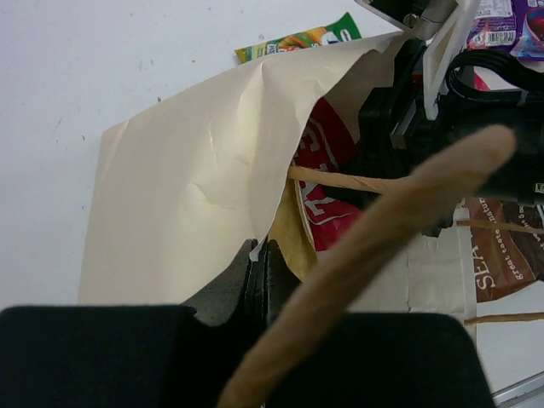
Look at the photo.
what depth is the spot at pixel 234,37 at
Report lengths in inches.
18.0 in
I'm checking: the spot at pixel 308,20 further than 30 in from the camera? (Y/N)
N
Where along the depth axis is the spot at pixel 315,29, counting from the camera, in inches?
17.5 in
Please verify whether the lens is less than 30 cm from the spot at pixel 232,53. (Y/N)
N
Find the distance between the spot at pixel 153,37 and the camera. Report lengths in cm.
45.2 cm
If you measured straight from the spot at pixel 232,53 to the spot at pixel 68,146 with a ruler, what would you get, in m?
0.246 m
